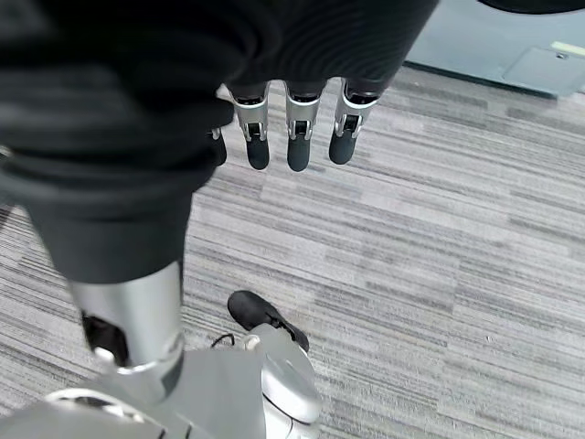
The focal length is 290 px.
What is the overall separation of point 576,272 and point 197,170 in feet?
2.591

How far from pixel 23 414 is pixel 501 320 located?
0.684 metres

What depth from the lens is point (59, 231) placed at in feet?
0.173

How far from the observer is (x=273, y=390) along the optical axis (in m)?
0.267

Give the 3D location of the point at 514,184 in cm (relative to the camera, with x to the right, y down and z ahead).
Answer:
(50.2, -10.3, 60.9)

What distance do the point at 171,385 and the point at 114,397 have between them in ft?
0.152

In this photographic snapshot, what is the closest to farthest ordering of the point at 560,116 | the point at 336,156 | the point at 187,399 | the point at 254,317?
the point at 187,399 < the point at 336,156 < the point at 254,317 < the point at 560,116

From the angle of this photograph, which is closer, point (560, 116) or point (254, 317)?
point (254, 317)

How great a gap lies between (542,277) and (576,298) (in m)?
0.073

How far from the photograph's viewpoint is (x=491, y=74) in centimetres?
63.5

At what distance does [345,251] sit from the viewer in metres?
0.588

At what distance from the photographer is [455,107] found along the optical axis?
65.7cm

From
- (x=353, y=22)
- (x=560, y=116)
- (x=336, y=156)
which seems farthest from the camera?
(x=560, y=116)

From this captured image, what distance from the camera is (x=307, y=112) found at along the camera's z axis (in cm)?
15.9

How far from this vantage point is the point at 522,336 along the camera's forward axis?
0.533m

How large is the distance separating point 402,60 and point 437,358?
0.583 meters

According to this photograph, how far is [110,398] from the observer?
0.123m

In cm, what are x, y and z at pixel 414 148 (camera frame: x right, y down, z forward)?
(30.3, -18.6, 63.7)

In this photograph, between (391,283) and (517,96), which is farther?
(517,96)

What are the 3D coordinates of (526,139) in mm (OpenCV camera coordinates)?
(552, -206, 633)

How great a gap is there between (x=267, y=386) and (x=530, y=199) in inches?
26.29

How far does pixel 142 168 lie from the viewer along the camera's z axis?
0.170 ft
